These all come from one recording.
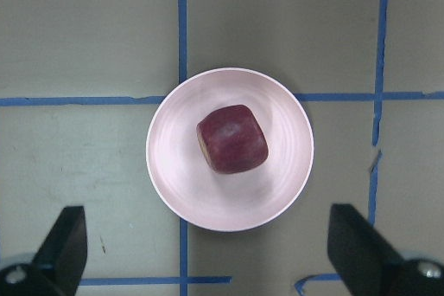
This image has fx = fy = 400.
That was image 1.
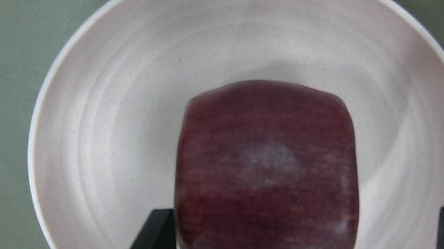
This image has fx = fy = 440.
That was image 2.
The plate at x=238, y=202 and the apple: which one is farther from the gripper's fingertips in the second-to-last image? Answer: plate
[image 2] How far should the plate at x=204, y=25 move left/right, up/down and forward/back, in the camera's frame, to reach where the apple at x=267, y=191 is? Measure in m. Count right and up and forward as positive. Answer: (0.027, -0.061, -0.051)
